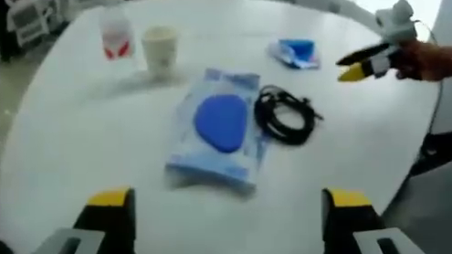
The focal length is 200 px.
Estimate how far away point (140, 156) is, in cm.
22.5
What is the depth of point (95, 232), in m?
0.060
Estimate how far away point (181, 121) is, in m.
0.262
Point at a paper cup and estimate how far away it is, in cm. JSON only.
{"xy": [160, 38], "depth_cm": 30.0}
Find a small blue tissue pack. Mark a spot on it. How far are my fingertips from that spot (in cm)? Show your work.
Where the fingertips would meet: pixel (222, 187), depth ≈ 12.4 cm
Small blue tissue pack: pixel (219, 143), depth ≈ 24.5 cm
Forward = object depth - fingertip depth = 24.5 - 12.4 = 12.1 cm
Right of the fingertips ≈ -0.6 cm
Down from the fingertips ≈ -1.0 cm
Total distance = √(forward² + right² + down²) = √(12.1² + (-0.6)² + (-1.0)²) = 12.2 cm
